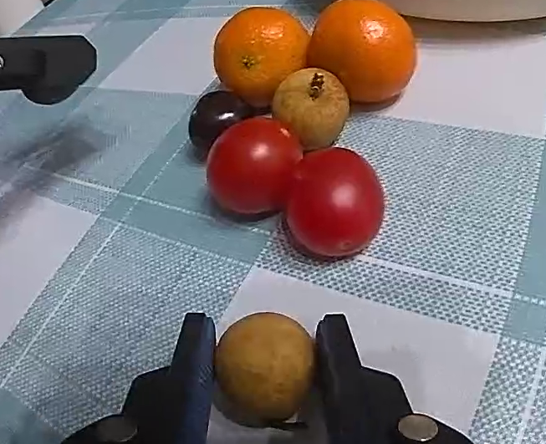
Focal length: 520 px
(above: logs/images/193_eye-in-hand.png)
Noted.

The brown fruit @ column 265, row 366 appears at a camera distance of 4.4 inches.
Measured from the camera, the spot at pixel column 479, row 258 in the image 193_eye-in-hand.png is 5.5 inches away.
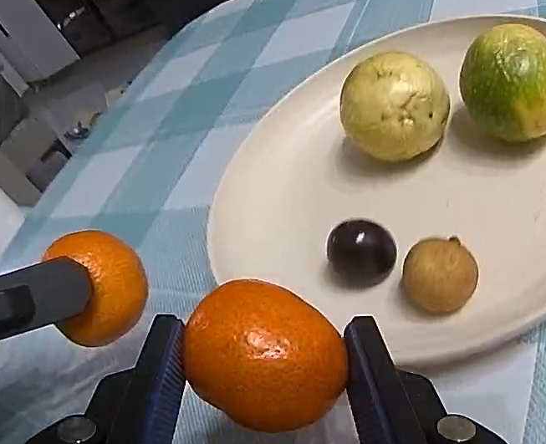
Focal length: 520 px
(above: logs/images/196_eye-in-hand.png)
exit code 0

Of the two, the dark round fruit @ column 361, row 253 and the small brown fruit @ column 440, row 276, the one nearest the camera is the small brown fruit.
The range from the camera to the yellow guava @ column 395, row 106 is 8.1 inches.
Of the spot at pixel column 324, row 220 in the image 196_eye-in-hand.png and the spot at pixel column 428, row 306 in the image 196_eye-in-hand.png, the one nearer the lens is the spot at pixel column 428, row 306 in the image 196_eye-in-hand.png.
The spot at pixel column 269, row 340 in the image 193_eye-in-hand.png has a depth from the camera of 4.5 inches.
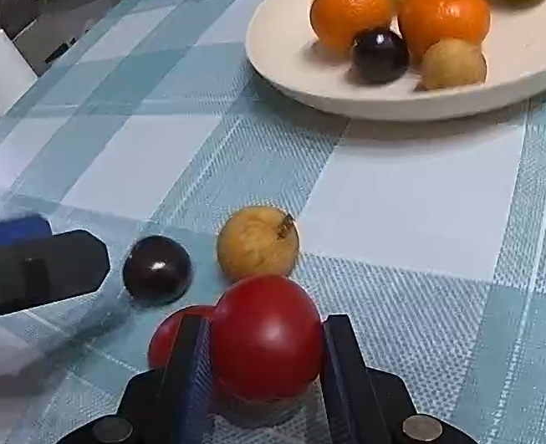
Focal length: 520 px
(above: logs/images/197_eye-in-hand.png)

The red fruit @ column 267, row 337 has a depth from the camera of 4.3 inches.
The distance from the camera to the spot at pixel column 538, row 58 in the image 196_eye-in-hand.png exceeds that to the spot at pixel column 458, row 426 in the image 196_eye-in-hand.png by 3.9 inches.
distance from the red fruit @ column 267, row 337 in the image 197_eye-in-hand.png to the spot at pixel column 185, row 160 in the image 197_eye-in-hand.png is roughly 6.3 inches
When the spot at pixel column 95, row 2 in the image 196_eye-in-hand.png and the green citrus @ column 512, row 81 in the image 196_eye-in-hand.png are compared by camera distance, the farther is the spot at pixel column 95, row 2 in the image 196_eye-in-hand.png.
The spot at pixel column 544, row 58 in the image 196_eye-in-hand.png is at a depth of 6.9 inches.
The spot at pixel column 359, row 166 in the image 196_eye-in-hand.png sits 9.9 inches from the camera.
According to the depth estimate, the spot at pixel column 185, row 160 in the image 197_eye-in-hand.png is 10.0 inches from the camera.
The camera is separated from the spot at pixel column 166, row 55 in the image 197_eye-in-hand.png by 13.9 inches.
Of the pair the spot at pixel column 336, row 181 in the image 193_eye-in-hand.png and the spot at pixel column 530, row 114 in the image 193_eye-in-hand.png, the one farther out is the spot at pixel column 530, row 114 in the image 193_eye-in-hand.png.
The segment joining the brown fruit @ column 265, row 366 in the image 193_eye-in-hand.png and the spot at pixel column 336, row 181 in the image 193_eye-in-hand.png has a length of 2.2 inches.
